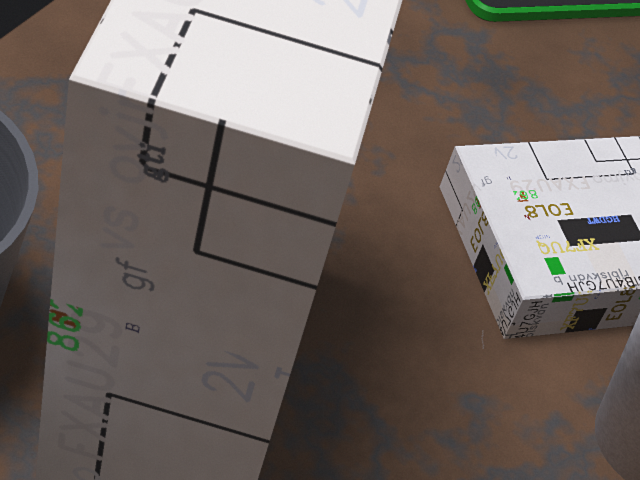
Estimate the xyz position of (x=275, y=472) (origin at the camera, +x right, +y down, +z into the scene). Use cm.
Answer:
(-1.5, 7.9, 46.7)

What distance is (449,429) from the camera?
0.49 m

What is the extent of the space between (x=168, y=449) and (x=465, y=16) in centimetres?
35.2

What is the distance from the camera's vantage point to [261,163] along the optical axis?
278 mm

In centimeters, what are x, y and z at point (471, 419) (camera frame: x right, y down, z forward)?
(5.5, 6.5, 49.8)

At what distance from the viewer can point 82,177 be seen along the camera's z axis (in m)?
0.29

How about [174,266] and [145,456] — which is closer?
[174,266]

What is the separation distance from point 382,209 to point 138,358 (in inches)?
9.42

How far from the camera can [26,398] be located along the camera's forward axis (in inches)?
18.38

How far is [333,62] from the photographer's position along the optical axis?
29.1cm

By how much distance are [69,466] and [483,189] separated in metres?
0.23

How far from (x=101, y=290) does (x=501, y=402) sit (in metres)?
0.23

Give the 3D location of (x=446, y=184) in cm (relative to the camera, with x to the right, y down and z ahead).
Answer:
(5.2, -2.3, 56.5)

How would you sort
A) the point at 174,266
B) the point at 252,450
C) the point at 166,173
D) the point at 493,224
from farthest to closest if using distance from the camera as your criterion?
1. the point at 493,224
2. the point at 252,450
3. the point at 174,266
4. the point at 166,173

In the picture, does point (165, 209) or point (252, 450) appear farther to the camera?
point (252, 450)

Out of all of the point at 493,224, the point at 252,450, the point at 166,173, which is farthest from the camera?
the point at 493,224

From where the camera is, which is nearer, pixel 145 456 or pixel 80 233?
pixel 80 233

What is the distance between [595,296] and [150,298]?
24.8 centimetres

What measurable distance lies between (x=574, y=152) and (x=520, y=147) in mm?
23

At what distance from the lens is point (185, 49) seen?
284 millimetres

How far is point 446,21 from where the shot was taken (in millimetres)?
648

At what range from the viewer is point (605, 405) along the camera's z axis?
0.49m

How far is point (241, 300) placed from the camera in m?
0.31
